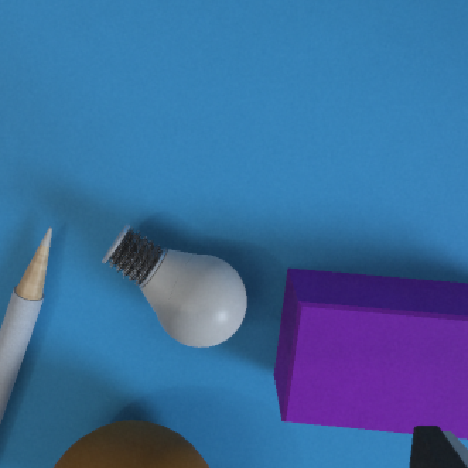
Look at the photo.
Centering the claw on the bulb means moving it 0.2 centimeters left and 1.7 centimeters up.
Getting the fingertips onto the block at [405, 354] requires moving 5.9 centimeters right, 0.1 centimeters up and 4.2 centimeters forward.
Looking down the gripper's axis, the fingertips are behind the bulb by 4.7 centimeters.
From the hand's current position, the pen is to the left.
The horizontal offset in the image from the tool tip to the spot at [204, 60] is 0.4 centimeters right.
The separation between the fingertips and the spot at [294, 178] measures 8.7 centimeters.
